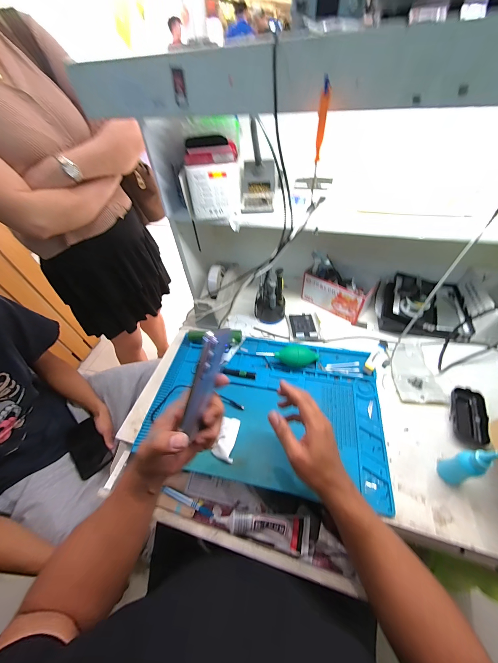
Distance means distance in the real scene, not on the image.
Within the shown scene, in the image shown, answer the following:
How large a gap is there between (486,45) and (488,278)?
0.623 m

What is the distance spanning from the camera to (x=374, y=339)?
1.991 feet

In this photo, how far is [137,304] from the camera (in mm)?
836

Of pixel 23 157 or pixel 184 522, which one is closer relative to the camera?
pixel 184 522

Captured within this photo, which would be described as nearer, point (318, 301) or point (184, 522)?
point (184, 522)

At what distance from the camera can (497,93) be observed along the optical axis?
224 mm

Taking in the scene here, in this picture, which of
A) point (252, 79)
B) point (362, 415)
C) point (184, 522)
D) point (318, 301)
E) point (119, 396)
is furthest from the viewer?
point (119, 396)

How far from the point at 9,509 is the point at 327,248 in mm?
1043

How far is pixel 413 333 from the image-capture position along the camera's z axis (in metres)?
0.606

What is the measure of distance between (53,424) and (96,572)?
1.724 ft

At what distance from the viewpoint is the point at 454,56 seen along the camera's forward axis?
0.214 meters

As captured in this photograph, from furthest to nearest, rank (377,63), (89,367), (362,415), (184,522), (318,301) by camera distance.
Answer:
(89,367)
(318,301)
(362,415)
(184,522)
(377,63)

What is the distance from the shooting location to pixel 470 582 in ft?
2.081

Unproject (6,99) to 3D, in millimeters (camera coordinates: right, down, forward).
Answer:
(-486, -466, 482)

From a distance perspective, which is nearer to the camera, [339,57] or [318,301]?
[339,57]

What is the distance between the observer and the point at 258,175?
526 millimetres

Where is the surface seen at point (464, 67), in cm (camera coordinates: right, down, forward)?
(19.5, -23.8, 21.7)

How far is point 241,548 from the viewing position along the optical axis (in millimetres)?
393

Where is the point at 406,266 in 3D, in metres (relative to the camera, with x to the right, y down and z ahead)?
(0.439, -0.182, 0.667)

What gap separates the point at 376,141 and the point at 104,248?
74.9 cm

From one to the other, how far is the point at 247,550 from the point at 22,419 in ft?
2.199

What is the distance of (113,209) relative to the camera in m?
0.660

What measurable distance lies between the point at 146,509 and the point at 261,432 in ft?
0.749
